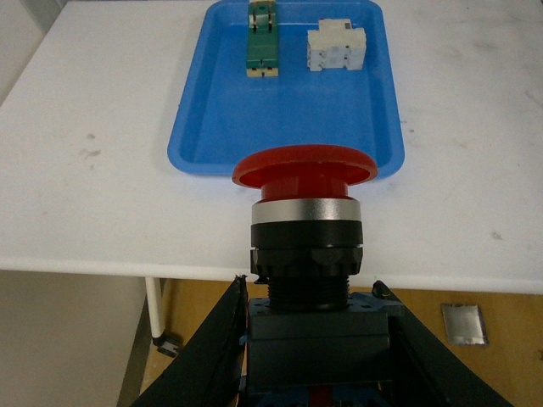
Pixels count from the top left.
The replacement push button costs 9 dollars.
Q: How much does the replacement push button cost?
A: 9 dollars
Q: Please report the distance between the lens and the tray @ column 280, row 127.
A: 441 millimetres
Q: Under 170 millimetres from the camera, the spot at column 299, row 369?
A: yes
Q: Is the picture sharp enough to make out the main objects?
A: Yes, the main objects are easy to make out, though the image is a little soft.
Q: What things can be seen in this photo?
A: A red mushroom-shaped push button in a black gripper, a blue tray holding a green part and a white part, and a white table above a brown floor.
Q: What's the camera depth reading for the button @ column 306, row 174?
A: 81 millimetres
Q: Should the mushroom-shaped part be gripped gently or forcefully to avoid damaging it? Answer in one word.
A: Gently
